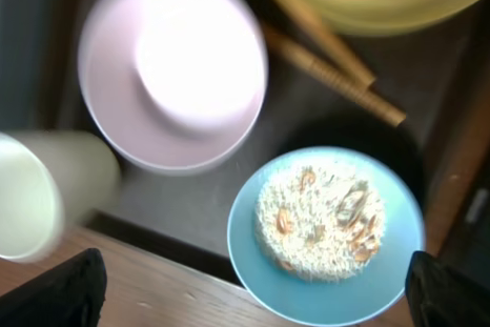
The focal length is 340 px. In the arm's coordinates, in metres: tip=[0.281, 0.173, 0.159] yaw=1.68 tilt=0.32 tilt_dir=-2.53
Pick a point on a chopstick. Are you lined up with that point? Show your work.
Chopstick: at (292, 52)
Going straight down, the gripper lands at: (284, 176)
Error right in the image ≈ 0.003 m
Error up in the image ≈ 0.084 m
Image right, in the arm's axes = (cos(yaw), sin(yaw)) = (cos(1.68), sin(1.68)) = (-0.109, 0.994)
Image up, in the arm's axes = (-sin(yaw), cos(yaw)) = (-0.994, -0.109)
Move = error right × image right + error up × image up = 0.003 × (-0.109, 0.994) + 0.084 × (-0.994, -0.109) = (-0.084, -0.006) m
Goal = tip + move = (0.281, 0.173) + (-0.084, -0.006) = (0.197, 0.167) m
Length of the move = √((-0.084)² + (-0.006)²) = 0.084 m
Lined up (within 0.02 m)? 0.084 ≥ 0.02, so no
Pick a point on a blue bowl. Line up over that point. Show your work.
Blue bowl: at (319, 304)
Going straight down, the gripper lands at: (284, 176)
Error right in the image ≈ 0.026 m
Error up in the image ≈ -0.090 m
Image right, in the arm's axes = (cos(yaw), sin(yaw)) = (cos(1.68), sin(1.68)) = (-0.109, 0.994)
Image up, in the arm's axes = (-sin(yaw), cos(yaw)) = (-0.994, -0.109)
Move = error right × image right + error up × image up = 0.026 × (-0.109, 0.994) + (-0.090) × (-0.994, -0.109) = (0.087, 0.036) m
Goal = tip + move = (0.281, 0.173) + (0.087, 0.036) = (0.368, 0.209) m
Length of the move = √(0.087² + 0.036²) = 0.094 m
Already lined up (within 0.02 m)? 0.094 ≥ 0.02, so no
